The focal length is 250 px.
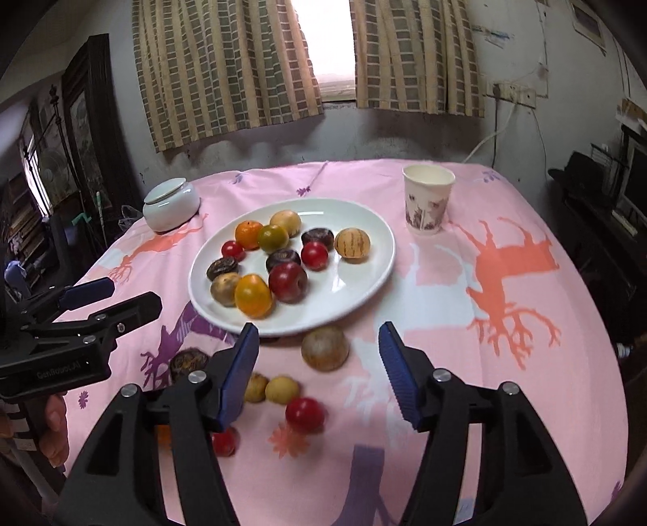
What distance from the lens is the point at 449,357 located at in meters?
0.184

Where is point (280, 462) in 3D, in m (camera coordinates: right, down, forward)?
(-0.030, 0.150, 0.143)

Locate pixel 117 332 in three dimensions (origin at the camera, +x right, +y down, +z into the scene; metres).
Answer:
(-0.112, 0.038, 0.099)

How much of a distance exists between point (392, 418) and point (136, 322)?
188 mm

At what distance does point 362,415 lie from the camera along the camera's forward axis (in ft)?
0.544

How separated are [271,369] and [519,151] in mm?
1178

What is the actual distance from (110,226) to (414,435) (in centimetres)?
186.7

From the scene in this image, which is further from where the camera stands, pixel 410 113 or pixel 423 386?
pixel 410 113

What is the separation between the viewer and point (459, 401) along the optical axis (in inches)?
2.34

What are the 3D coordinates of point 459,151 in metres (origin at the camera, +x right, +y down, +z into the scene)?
(0.579, -0.470, 0.838)

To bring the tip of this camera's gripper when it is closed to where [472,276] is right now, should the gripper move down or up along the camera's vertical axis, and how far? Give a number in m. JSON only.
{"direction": "up", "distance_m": 0.023}

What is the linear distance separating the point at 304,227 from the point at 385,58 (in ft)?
2.405

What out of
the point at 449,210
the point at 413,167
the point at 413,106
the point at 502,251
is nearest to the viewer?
the point at 502,251

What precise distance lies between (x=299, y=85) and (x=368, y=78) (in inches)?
10.54

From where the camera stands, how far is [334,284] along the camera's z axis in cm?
27.3

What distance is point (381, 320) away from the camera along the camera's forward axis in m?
0.232

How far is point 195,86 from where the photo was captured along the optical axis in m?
0.844

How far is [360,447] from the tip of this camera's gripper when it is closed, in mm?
105

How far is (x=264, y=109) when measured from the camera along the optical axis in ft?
2.658

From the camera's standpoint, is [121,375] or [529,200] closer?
[121,375]

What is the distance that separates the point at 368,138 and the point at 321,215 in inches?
28.82

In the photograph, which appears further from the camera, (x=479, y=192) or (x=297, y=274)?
(x=479, y=192)

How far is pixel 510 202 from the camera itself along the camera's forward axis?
33.2 cm

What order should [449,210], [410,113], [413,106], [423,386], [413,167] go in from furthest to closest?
[410,113], [413,106], [449,210], [413,167], [423,386]

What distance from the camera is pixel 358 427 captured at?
0.159 meters

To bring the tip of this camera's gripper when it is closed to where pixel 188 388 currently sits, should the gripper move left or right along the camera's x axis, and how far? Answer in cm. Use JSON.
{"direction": "left", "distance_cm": 4.5}

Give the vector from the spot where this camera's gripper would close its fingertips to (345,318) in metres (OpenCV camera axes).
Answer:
(0.024, 0.017, 0.113)
